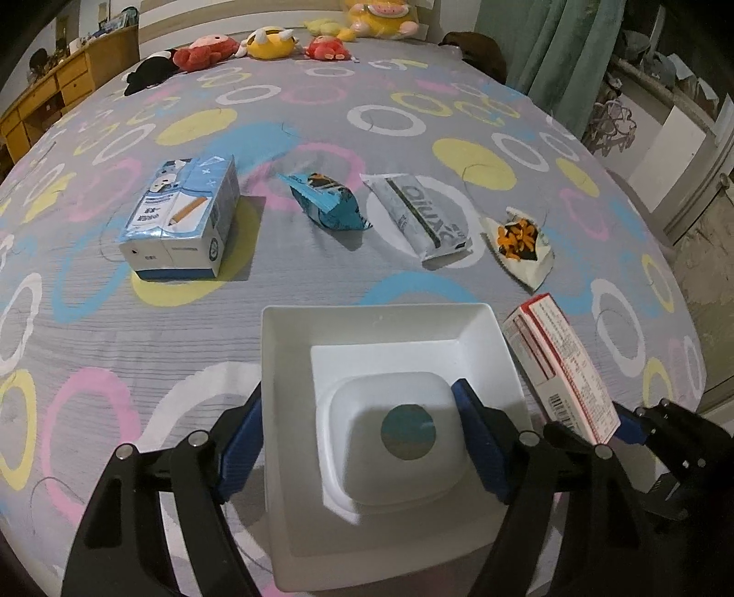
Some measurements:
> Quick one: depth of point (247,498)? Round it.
10 cm.
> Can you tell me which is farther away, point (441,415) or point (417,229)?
Point (417,229).
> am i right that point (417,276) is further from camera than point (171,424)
Yes.
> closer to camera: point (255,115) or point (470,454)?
Point (470,454).
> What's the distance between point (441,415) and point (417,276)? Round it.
11 cm.
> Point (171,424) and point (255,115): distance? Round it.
35 cm.
